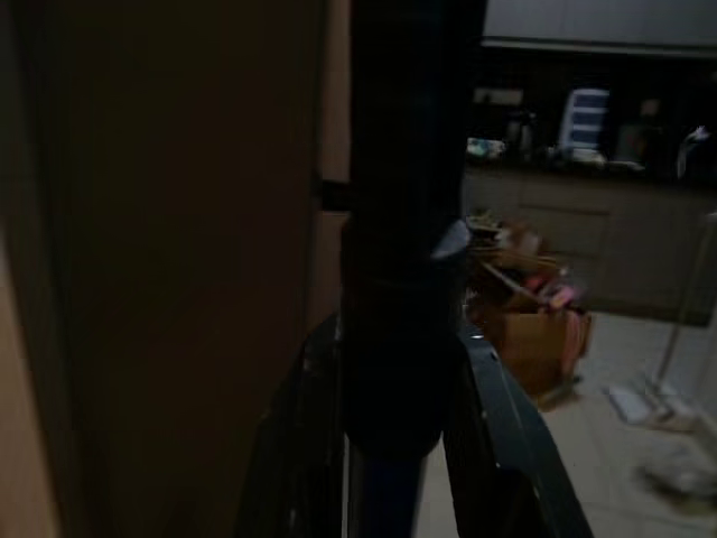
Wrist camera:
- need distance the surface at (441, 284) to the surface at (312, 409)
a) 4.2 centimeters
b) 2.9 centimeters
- b)
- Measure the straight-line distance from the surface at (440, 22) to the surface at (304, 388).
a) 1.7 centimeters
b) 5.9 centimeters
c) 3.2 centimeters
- b)
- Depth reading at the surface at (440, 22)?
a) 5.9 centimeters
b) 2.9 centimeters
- a)
